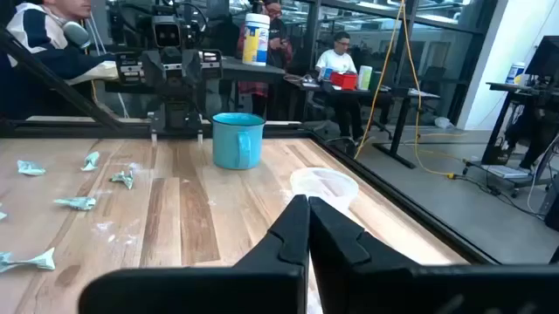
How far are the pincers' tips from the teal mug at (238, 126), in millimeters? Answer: 440 mm.
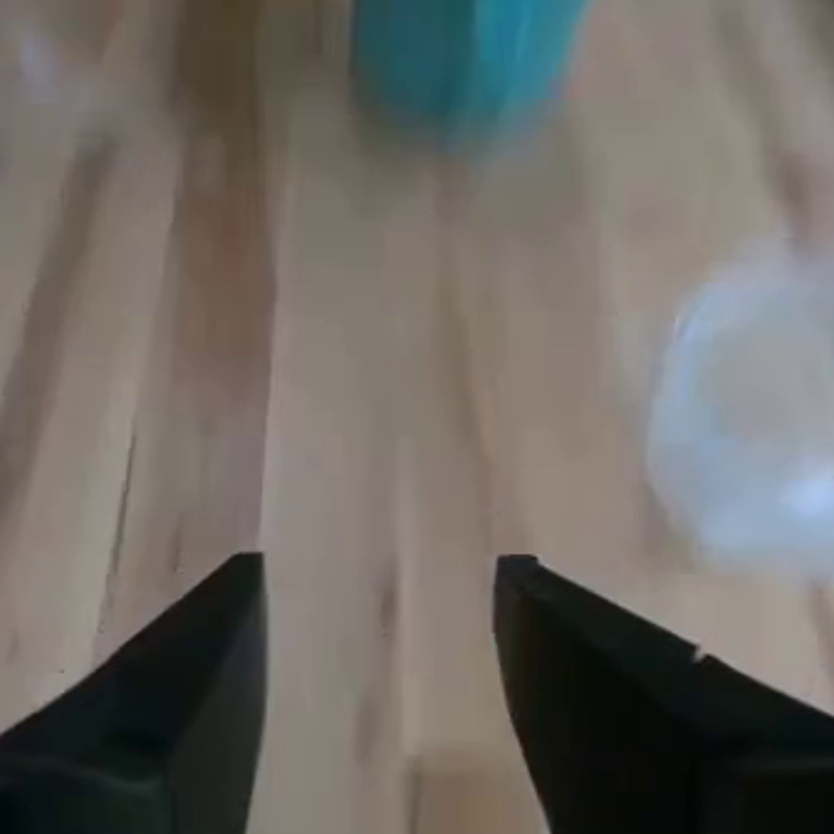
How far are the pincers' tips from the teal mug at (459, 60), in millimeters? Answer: 282 mm.
